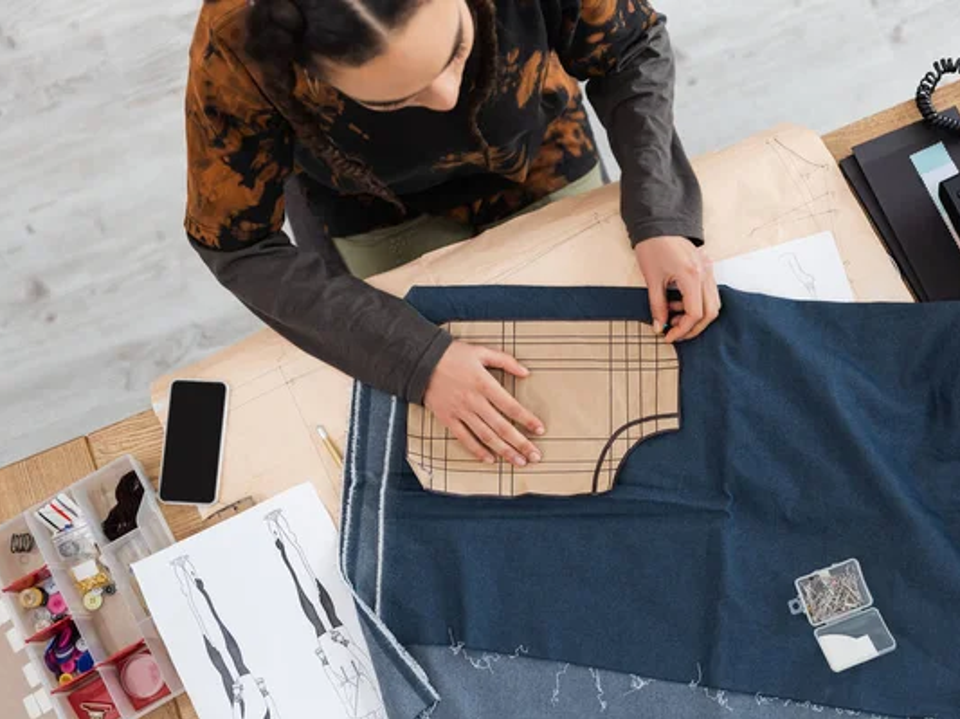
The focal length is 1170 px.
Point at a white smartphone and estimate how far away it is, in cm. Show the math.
Pixel: (193, 442)
Opposite edges: (186, 503), (202, 381)
Apparent size = sqrt((202 - 186)^2 + (503 - 381)^2) = 123 px
True size: about 14.6 cm
Depth = focal length * true size / apparent size = 1170 * 14.6 / 123 = 138.9 cm
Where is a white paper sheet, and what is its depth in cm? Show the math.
Pixel: (791, 271)
Opposite edges: (715, 269), (843, 271)
Apparent size = sqrt((843 - 715)^2 + (271 - 269)^2) = 128 px
True size: about 15.3 cm
Depth = focal length * true size / apparent size = 1170 * 15.3 / 128 = 139.9 cm
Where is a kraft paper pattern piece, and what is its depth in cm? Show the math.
Pixel: (535, 254)
Opposite edges: (163, 417), (838, 173)
Apparent size = sqrt((838 - 163)^2 + (417 - 173)^2) = 718 px
True size: about 86.4 cm
Depth = focal length * true size / apparent size = 1170 * 86.4 / 718 = 140.8 cm
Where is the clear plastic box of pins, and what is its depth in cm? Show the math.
Pixel: (842, 615)
Opposite edges: (816, 572), (869, 660)
Apparent size = sqrt((869 - 816)^2 + (660 - 572)^2) = 103 px
True size: about 10.9 cm
Depth = focal length * true size / apparent size = 1170 * 10.9 / 103 = 123.8 cm
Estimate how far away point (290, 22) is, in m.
1.027
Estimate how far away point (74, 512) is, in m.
1.373
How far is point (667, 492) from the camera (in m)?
1.300
